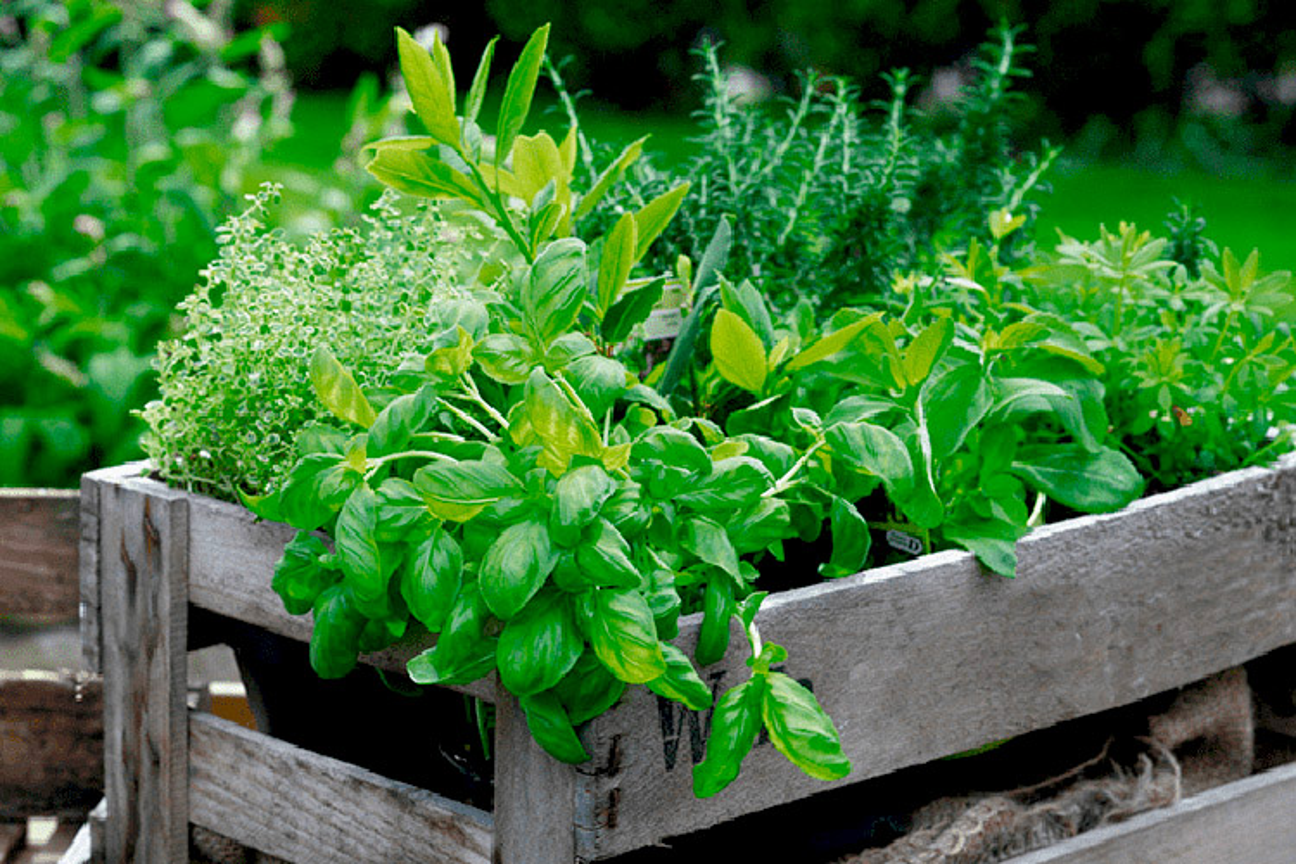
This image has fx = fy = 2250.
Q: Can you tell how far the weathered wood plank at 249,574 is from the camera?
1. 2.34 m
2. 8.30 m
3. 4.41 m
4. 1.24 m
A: 4. 1.24 m
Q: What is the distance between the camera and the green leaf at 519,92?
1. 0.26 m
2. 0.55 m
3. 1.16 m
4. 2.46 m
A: 3. 1.16 m
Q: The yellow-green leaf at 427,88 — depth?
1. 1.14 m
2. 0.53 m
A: 1. 1.14 m
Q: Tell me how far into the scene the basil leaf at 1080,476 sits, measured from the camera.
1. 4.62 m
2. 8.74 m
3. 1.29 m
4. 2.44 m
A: 3. 1.29 m
